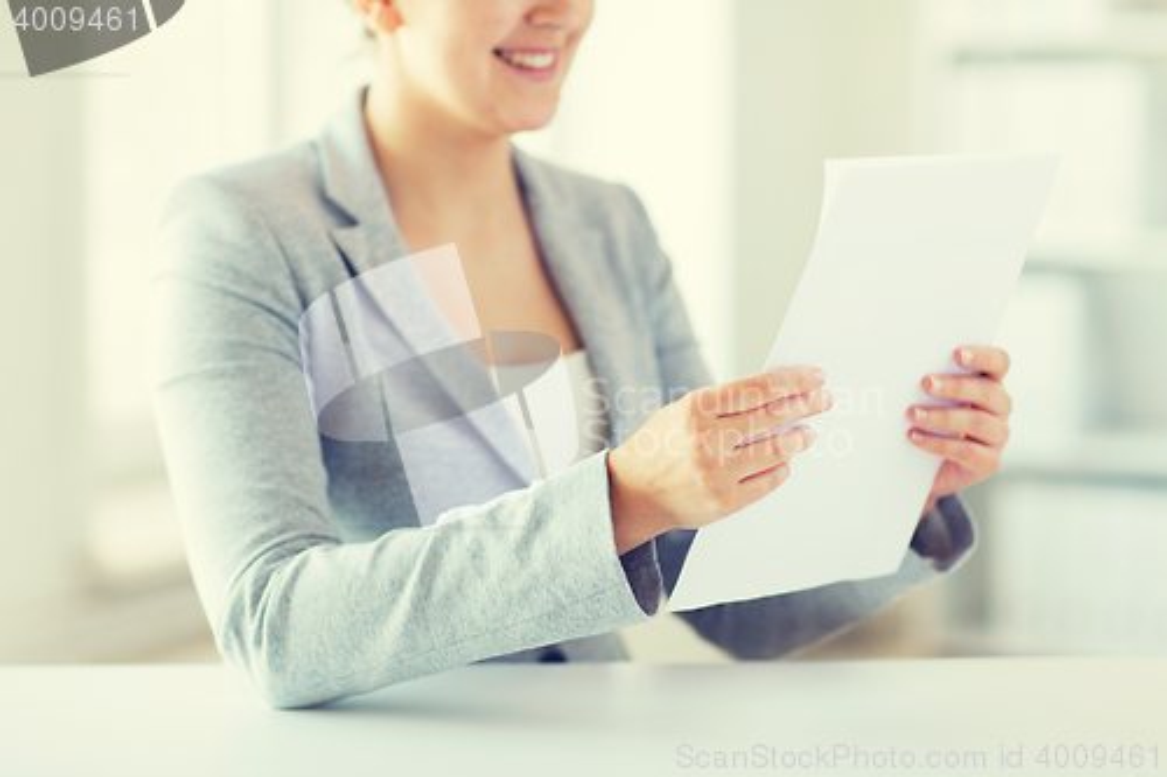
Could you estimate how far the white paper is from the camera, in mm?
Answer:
Looks like 799 millimetres.
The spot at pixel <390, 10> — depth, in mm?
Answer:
Its depth is about 852 millimetres.
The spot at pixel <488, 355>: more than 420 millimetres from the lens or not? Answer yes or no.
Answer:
Yes
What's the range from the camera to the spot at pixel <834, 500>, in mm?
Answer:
Around 844 millimetres.
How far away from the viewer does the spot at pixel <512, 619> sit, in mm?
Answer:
About 774 millimetres.
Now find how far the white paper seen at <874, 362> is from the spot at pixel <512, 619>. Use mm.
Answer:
Roughly 262 millimetres.
